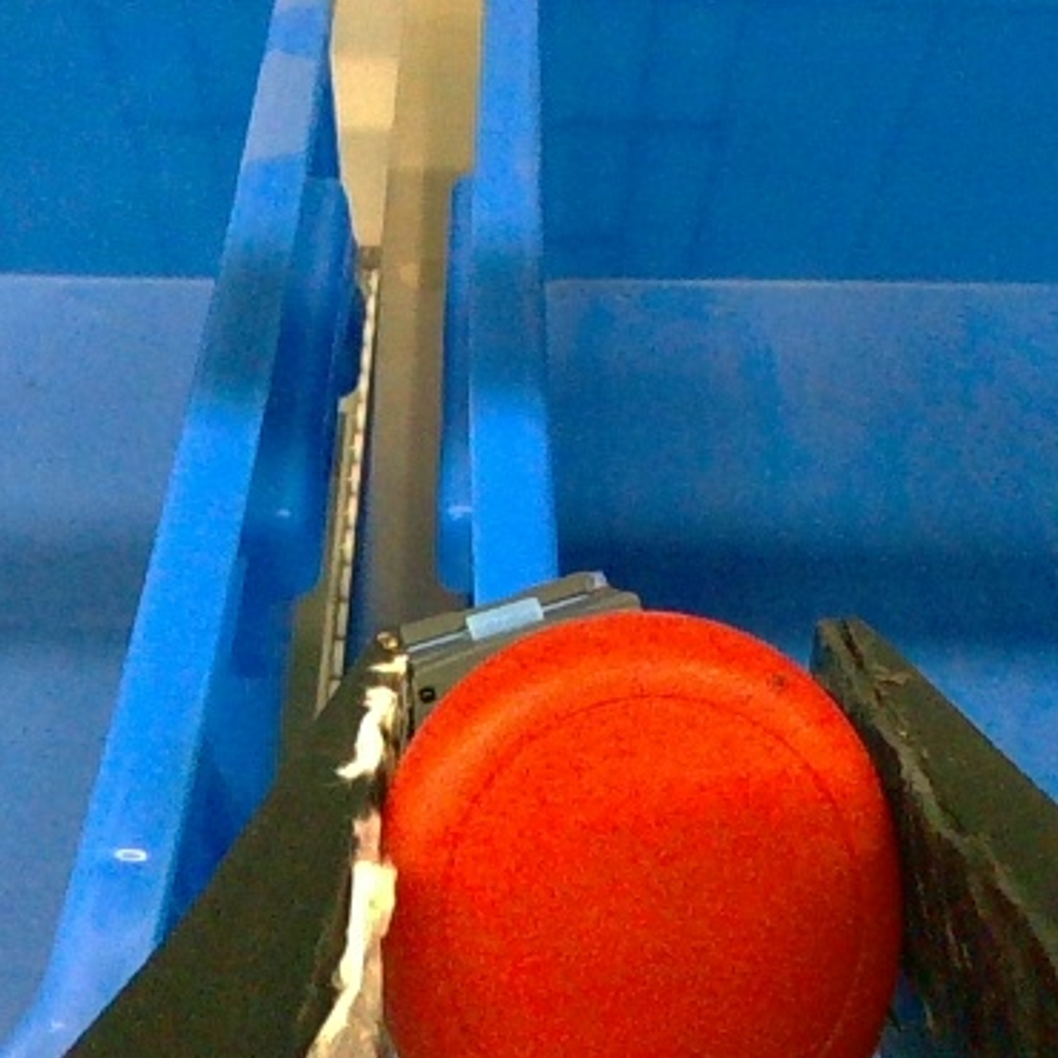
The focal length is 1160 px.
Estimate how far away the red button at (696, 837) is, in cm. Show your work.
True size ≈ 3.5 cm
Edge pixels: (384, 837), (893, 837)
Size in pixels = 893 - 384 = 509 px
Distance from the camera = focal length · true size / size in pixels = 1160 · 3.5 / 509 = 8.0 cm
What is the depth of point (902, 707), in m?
0.09
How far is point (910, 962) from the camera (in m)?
0.09
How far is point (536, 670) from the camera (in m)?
0.08
